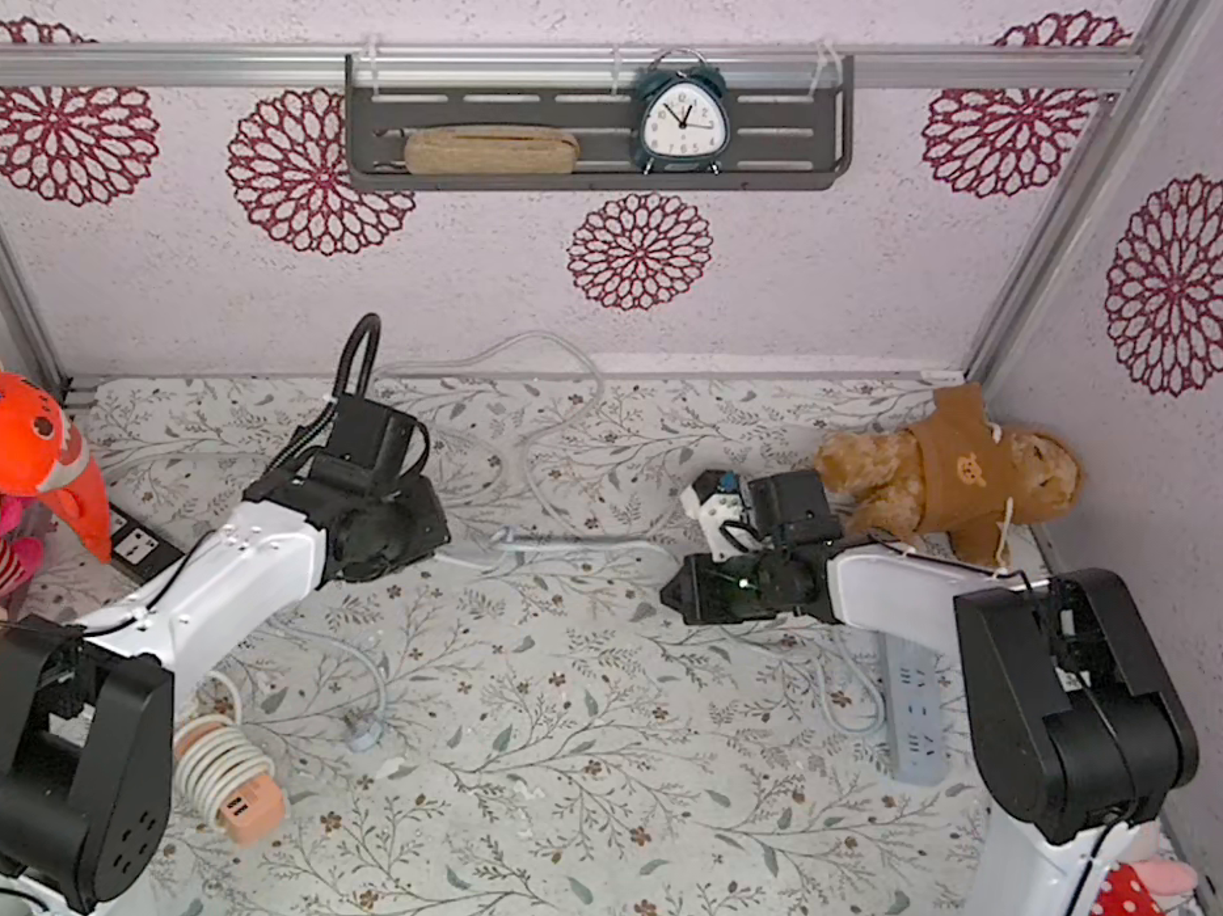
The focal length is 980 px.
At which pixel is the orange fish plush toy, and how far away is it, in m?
(20, 440), 0.906 m
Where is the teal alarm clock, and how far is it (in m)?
(671, 131), 0.917 m
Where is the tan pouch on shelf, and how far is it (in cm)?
(430, 150), 89.6 cm
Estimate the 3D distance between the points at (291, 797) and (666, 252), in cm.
72.9
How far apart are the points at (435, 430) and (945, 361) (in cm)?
67.2
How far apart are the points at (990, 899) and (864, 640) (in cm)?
41.0
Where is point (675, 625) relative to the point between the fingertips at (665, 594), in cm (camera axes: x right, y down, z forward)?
1.3, 3.4, 1.0
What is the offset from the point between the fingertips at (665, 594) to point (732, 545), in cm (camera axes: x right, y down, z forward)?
4.6, -5.7, -8.6
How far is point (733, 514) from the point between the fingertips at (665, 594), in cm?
12.8
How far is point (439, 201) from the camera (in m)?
1.09
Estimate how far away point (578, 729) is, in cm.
94.1
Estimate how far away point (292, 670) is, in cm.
98.8
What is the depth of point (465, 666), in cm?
98.7
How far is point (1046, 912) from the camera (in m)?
0.58
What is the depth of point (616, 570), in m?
1.06
